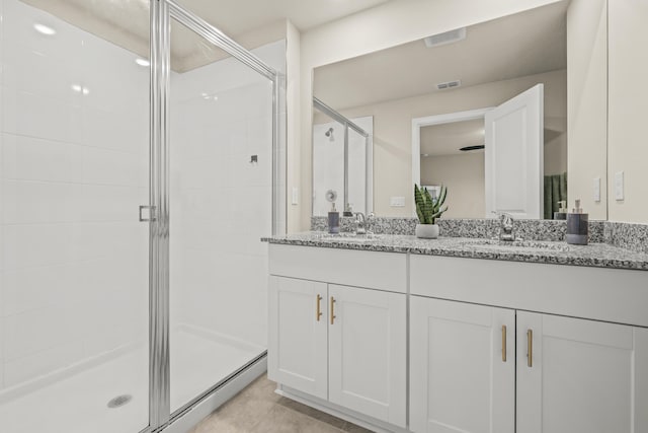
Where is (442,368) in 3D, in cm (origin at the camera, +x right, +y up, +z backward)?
(46, -59, -115)

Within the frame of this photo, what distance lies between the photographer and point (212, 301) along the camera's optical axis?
6.73 feet

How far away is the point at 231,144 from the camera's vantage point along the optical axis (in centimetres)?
206

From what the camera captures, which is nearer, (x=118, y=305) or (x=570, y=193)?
(x=570, y=193)

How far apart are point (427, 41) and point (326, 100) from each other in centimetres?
70

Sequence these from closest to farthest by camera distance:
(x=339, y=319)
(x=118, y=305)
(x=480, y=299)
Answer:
(x=480, y=299) → (x=339, y=319) → (x=118, y=305)

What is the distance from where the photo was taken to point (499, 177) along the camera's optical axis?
1552 millimetres

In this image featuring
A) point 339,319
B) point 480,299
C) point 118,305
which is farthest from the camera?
point 118,305

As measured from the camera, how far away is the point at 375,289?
129cm

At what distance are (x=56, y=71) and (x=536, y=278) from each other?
7.66ft

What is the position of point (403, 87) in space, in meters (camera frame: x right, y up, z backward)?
(0.48, 0.78, -1.81)

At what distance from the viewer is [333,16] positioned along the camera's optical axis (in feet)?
6.45

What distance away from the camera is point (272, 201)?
2.07 metres

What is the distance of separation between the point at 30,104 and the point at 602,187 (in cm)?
268

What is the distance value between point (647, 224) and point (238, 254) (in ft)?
6.68

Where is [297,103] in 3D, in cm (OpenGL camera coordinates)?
(-19, 81, -214)

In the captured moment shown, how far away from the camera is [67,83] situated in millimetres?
1547

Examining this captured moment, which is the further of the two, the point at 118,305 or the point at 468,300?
the point at 118,305

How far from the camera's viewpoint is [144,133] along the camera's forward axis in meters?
1.43

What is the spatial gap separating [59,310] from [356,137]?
198 cm

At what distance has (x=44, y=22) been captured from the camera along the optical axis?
1463 millimetres

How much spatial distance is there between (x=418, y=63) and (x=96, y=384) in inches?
98.9

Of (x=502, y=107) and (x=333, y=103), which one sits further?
(x=333, y=103)
